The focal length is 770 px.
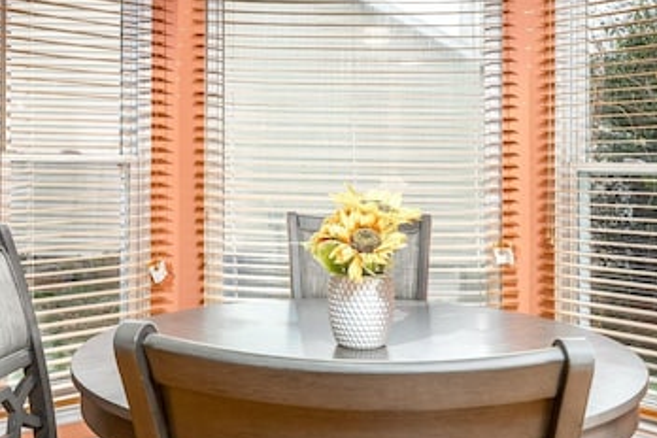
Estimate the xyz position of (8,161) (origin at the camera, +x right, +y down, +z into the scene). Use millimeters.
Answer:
(-1157, -212, 2847)

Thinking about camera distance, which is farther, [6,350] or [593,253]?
[593,253]

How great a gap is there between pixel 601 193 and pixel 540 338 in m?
1.30

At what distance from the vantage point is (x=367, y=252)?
5.47 ft

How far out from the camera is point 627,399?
4.47 feet

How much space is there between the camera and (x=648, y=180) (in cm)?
279

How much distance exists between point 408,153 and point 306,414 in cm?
239

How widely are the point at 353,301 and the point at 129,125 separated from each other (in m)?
1.77

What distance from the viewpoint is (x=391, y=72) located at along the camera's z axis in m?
3.14

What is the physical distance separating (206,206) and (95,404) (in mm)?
1848

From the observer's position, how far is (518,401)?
2.60 ft

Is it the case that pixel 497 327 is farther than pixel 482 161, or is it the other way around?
pixel 482 161

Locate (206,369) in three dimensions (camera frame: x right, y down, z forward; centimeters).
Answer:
(-13, 16, 83)

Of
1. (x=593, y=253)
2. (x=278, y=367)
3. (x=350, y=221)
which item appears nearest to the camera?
(x=278, y=367)

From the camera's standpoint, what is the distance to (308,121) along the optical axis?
3.17m

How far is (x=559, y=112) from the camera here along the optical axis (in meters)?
3.01

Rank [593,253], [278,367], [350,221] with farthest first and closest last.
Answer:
[593,253] → [350,221] → [278,367]

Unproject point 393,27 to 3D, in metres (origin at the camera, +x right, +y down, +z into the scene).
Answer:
(0.27, -0.79, 3.13)

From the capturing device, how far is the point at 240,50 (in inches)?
126

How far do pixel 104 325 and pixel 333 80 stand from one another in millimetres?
1337

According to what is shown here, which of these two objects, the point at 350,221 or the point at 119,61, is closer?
the point at 350,221

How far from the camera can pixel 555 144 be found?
303 centimetres

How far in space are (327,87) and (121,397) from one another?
6.60ft
